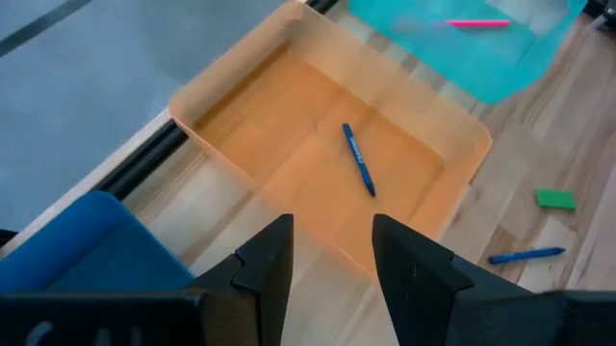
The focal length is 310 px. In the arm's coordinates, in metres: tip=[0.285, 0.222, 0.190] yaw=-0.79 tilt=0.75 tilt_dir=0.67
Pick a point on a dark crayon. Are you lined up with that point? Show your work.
Dark crayon: at (358, 159)
Where the gripper would land, going straight down: (301, 277)
Error right in the picture ≈ 0.061 m
Error up in the picture ≈ 0.123 m
Picture right, in the arm's axes = (cos(yaw), sin(yaw)) = (cos(-0.79), sin(-0.79)) = (0.704, -0.710)
Picture up, in the arm's axes = (-sin(yaw), cos(yaw)) = (0.710, 0.704)
Move = error right · picture right + error up · picture up = 0.061 · (0.704, -0.710) + 0.123 · (0.710, 0.704) = (0.130, 0.043) m
Goal = tip + move = (0.285, 0.222) + (0.130, 0.043) = (0.415, 0.265) m
Distance to move = √(0.130² + 0.043²) = 0.137 m
Lined up (within 0.02 m)? 0.137 ≥ 0.02, so no
